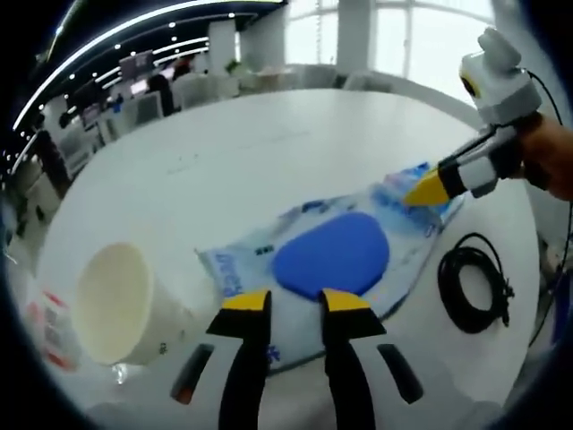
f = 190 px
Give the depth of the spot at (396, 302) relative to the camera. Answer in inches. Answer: 4.7 in
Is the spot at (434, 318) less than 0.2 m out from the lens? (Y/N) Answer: Y
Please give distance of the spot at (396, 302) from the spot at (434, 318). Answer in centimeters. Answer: 4.9 cm
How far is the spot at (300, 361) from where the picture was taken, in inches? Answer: 3.7 in
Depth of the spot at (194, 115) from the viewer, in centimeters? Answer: 57.9 cm
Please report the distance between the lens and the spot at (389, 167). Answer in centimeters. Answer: 28.0 cm
